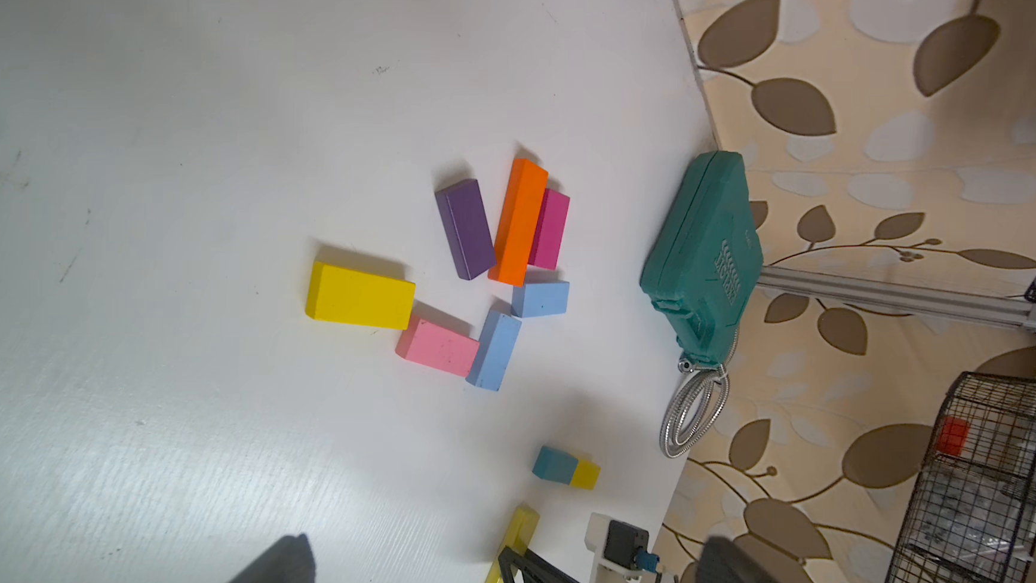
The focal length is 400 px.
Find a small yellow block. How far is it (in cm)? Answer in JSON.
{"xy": [349, 295], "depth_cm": 23.2}
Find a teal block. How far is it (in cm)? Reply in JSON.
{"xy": [556, 465], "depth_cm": 42.7}
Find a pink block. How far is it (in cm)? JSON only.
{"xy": [429, 345], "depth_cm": 28.0}
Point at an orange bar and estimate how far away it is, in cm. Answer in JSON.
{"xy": [528, 176], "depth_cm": 30.5}
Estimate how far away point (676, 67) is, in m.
0.434
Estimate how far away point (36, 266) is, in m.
0.158
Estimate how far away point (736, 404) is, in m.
0.815
